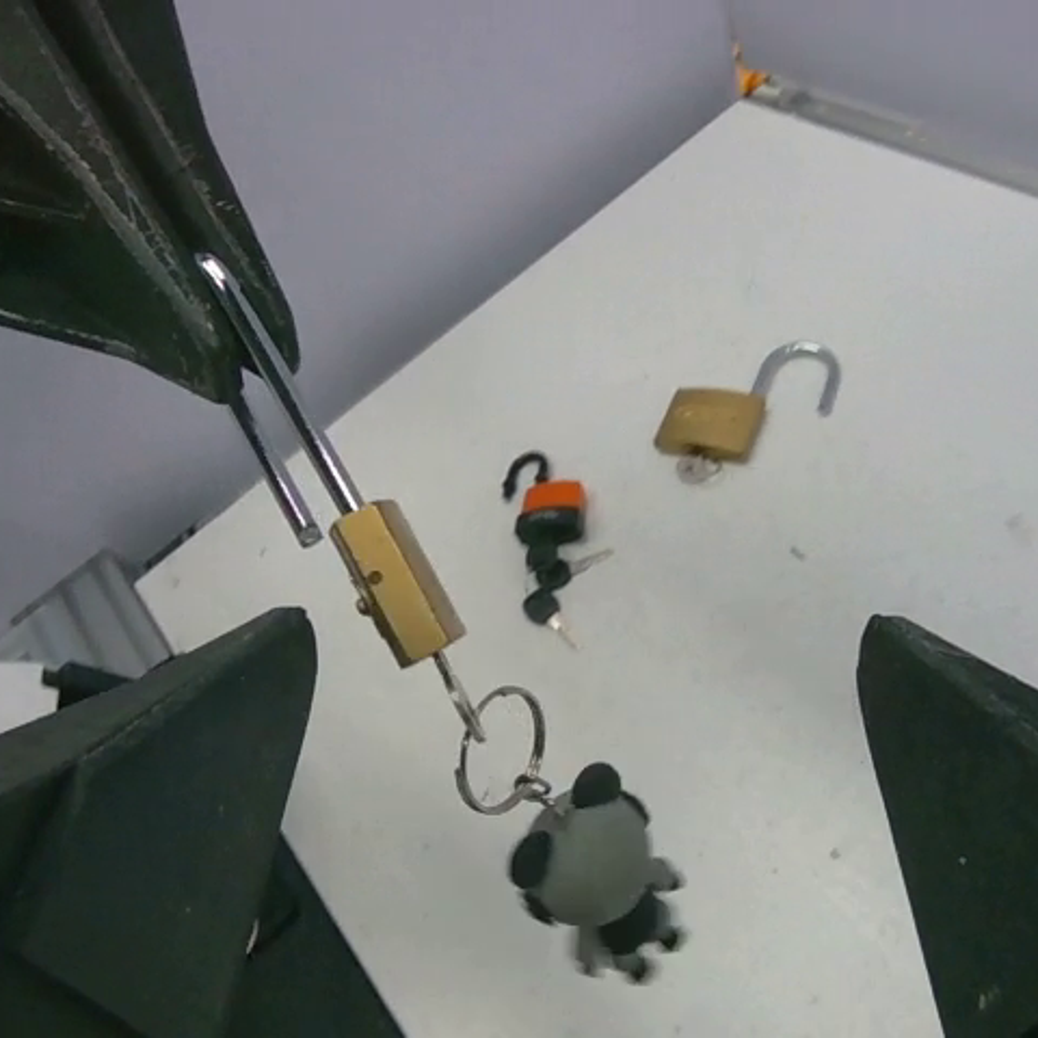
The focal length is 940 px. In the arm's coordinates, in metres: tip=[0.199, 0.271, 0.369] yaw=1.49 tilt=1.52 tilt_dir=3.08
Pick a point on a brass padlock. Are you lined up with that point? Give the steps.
Brass padlock: pixel (396, 580)
Where the gripper would land, going straight down: (827, 1014)
Gap right in the picture ≈ -0.025 m
Gap up in the picture ≈ 0.005 m
Picture right, in the arm's axes = (cos(yaw), sin(yaw)) = (cos(1.49), sin(1.49)) = (0.081, 0.997)
Picture up, in the arm's axes = (-sin(yaw), cos(yaw)) = (-0.997, 0.081)
Move = gap right * picture right + gap up * picture up = -0.025 * (0.081, 0.997) + 0.005 * (-0.997, 0.081) = (-0.007, -0.025) m
Goal = tip + move = (0.199, 0.271) + (-0.007, -0.025) = (0.192, 0.246) m
Length of the move = sqrt((-0.007)^2 + (-0.025)^2) = 0.026 m
Lined up (within 0.02 m)? 0.026 >= 0.02, so no
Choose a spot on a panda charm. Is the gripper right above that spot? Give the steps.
Panda charm: pixel (597, 866)
Where the gripper would land, going straight down: (827, 1014)
Gap right in the picture ≈ -0.012 m
Gap up in the picture ≈ -0.021 m (as if seen from straight overhead; perspective puts the point's pixel above the landing spot)
Picture right, in the arm's axes = (cos(yaw), sin(yaw)) = (cos(1.49), sin(1.49)) = (0.081, 0.997)
Picture up, in the arm's axes = (-sin(yaw), cos(yaw)) = (-0.997, 0.081)
Move = gap right * picture right + gap up * picture up = -0.012 * (0.081, 0.997) + (-0.021) * (-0.997, 0.081) = (0.020, -0.014) m
Goal = tip + move = (0.199, 0.271) + (0.020, -0.014) = (0.219, 0.257) m
Length of the move = sqrt(0.020^2 + (-0.014)^2) = 0.024 m
Lined up (within 0.02 m)? 0.024 >= 0.02, so no
